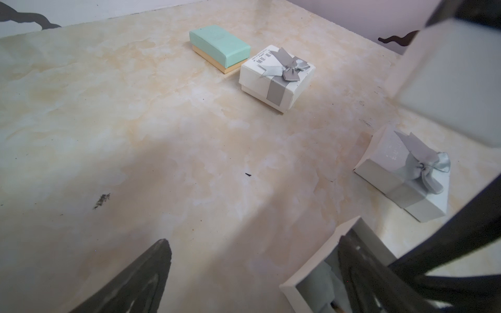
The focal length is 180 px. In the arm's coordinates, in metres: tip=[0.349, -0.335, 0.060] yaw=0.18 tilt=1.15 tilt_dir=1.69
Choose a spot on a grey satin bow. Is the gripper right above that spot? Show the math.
Grey satin bow: at (424, 168)
Spot straight below the gripper: (244, 262)
Offset right in the image ≈ 0.176 m
Offset up in the image ≈ 0.076 m
Image right, in the arm's axes = (cos(yaw), sin(yaw)) = (cos(0.18), sin(0.18)) = (0.984, 0.179)
Image up, in the arm's axes = (-sin(yaw), cos(yaw)) = (-0.179, 0.984)
Move = offset right · image right + offset up · image up = 0.176 · (0.984, 0.179) + 0.076 · (-0.179, 0.984) = (0.160, 0.106) m
Goal = tip + move = (0.349, -0.335) + (0.160, 0.106) = (0.509, -0.229) m
Length of the move = √(0.160² + 0.106²) = 0.192 m
Lined up (within 0.02 m)? 0.192 ≥ 0.02, so no
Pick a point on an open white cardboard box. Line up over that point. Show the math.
Open white cardboard box: at (293, 287)
Spot straight below the gripper: (244, 262)
Offset right in the image ≈ 0.031 m
Offset up in the image ≈ -0.015 m
Image right, in the arm's axes = (cos(yaw), sin(yaw)) = (cos(0.18), sin(0.18)) = (0.984, 0.179)
Image up, in the arm's axes = (-sin(yaw), cos(yaw)) = (-0.179, 0.984)
Move = offset right · image right + offset up · image up = 0.031 · (0.984, 0.179) + (-0.015) · (-0.179, 0.984) = (0.033, -0.009) m
Goal = tip + move = (0.349, -0.335) + (0.033, -0.009) = (0.382, -0.344) m
Length of the move = √(0.033² + (-0.009)²) = 0.034 m
Lined up before the move (within 0.02 m)? 0.034 ≥ 0.02, so no
